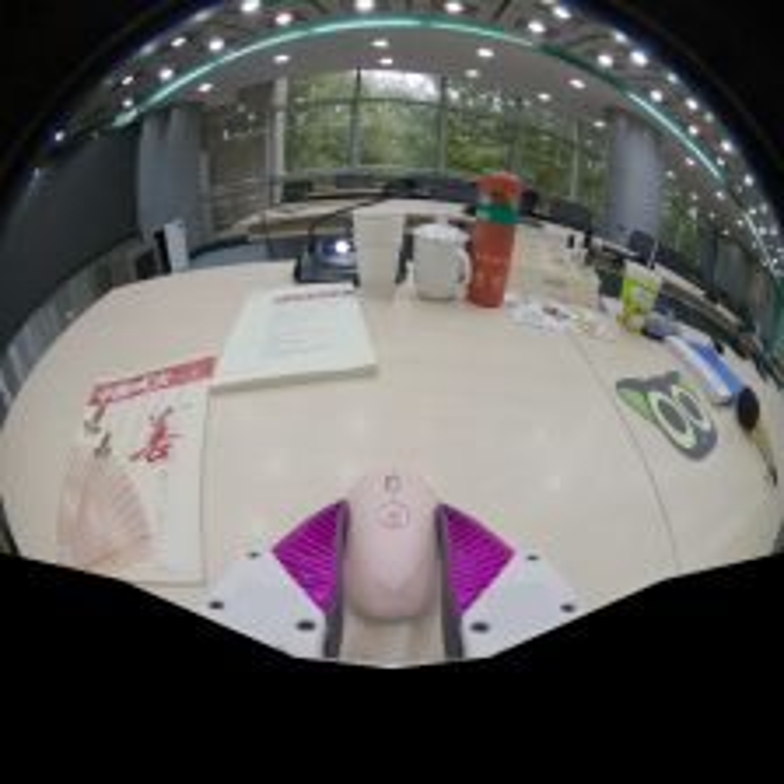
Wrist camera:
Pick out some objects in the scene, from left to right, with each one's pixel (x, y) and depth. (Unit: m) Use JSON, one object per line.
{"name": "white paper booklet", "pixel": [281, 334], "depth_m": 0.362}
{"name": "white plastic cup", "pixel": [379, 232], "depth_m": 0.399}
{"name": "white ceramic mug", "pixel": [442, 264], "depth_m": 0.421}
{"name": "red thermos bottle", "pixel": [495, 229], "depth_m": 0.387}
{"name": "sticker sheet", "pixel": [530, 309], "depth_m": 0.477}
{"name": "beige box", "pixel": [540, 267], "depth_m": 0.523}
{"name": "green paper cup", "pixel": [642, 285], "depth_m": 0.378}

